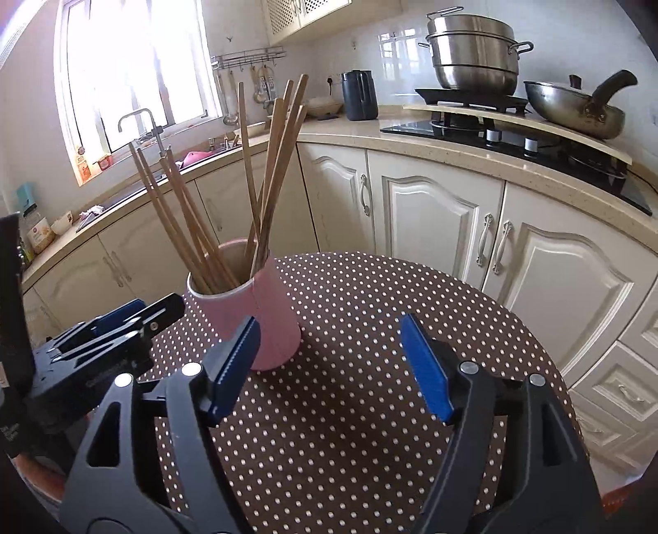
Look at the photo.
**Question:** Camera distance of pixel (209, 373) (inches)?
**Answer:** 3.0 in

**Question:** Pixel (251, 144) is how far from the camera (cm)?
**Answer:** 89.6 cm

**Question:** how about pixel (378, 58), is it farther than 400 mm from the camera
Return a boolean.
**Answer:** true

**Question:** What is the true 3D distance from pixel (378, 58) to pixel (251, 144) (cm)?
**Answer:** 84.9 cm

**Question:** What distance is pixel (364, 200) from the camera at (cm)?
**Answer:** 82.5 cm

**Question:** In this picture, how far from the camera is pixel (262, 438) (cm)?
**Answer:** 17.8 cm

